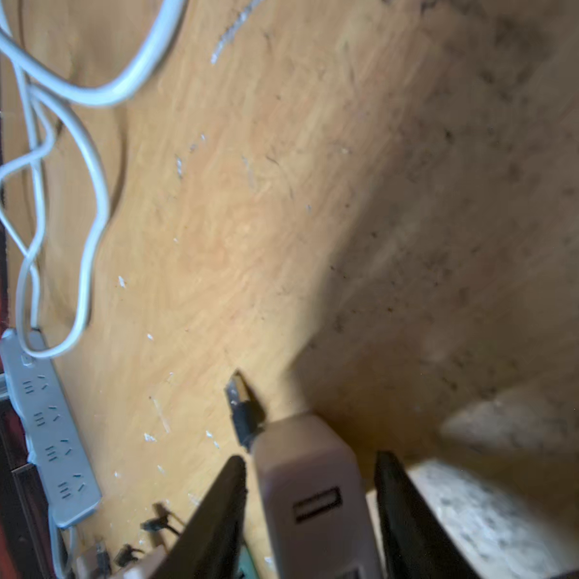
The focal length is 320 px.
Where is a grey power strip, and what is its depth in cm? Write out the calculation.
Location: (34, 387)
Edge pixels: (9, 329), (80, 519)
Apparent size = sqrt((80 - 9)^2 + (519 - 329)^2) = 203 px
Actual size: about 24.2 cm
Depth = focal length * actual size / apparent size = 320 * 24.2 / 203 = 38.1 cm
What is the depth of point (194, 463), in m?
0.20
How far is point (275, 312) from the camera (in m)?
0.12
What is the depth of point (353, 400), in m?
0.11
